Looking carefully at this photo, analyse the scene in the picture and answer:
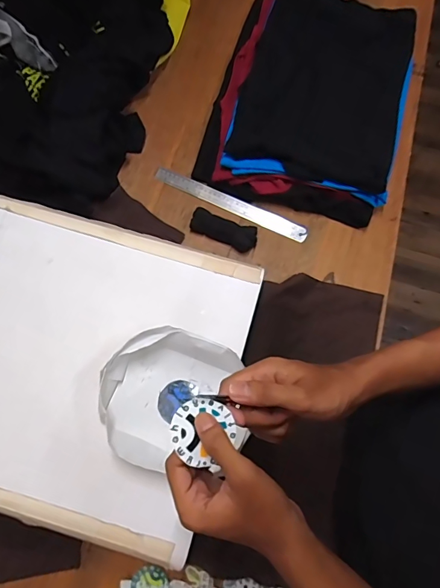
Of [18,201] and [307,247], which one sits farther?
[307,247]

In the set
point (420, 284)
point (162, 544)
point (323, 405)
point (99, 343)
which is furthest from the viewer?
point (420, 284)

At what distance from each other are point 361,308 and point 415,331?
932mm

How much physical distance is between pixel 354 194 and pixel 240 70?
371mm

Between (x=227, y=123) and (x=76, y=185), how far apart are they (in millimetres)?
335

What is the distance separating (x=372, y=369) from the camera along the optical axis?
38.4cm

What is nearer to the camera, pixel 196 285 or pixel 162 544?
pixel 162 544

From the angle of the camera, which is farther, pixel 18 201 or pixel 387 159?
pixel 387 159

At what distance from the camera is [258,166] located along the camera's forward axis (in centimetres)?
77.9

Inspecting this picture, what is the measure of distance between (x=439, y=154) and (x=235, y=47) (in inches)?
49.17

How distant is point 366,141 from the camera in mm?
885

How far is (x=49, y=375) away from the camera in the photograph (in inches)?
21.90

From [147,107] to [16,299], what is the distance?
1.720 feet

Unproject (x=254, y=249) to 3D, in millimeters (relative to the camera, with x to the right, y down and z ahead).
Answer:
(66, -86, 789)

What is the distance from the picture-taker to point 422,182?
174.8 centimetres

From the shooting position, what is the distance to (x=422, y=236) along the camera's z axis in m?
1.67

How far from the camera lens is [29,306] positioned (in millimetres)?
580

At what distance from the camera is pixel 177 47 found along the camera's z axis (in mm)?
940

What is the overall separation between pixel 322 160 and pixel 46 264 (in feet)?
1.73

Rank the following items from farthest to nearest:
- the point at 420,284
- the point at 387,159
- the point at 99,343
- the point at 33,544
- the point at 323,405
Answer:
the point at 420,284 > the point at 387,159 > the point at 33,544 > the point at 99,343 > the point at 323,405

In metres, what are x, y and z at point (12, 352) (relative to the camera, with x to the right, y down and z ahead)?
(-0.282, 0.079, 0.563)

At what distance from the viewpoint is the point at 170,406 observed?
53.9 cm

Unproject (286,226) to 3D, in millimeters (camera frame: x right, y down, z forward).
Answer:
(130, -132, 805)
